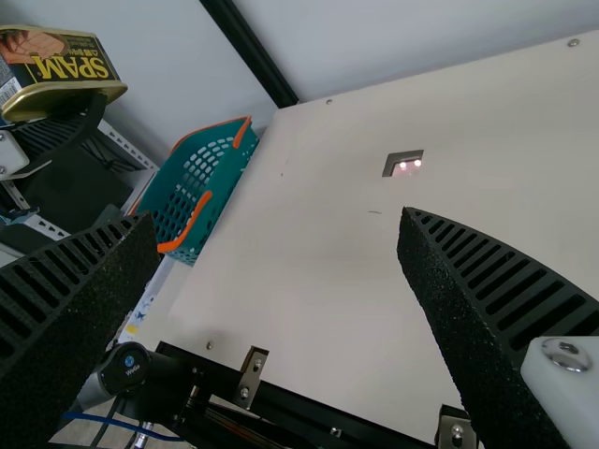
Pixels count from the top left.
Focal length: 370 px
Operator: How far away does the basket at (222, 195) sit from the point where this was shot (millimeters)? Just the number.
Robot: 808
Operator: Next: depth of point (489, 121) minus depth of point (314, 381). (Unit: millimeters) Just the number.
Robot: 77
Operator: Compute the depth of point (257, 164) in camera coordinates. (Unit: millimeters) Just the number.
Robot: 837
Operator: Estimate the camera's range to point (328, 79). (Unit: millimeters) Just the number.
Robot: 851
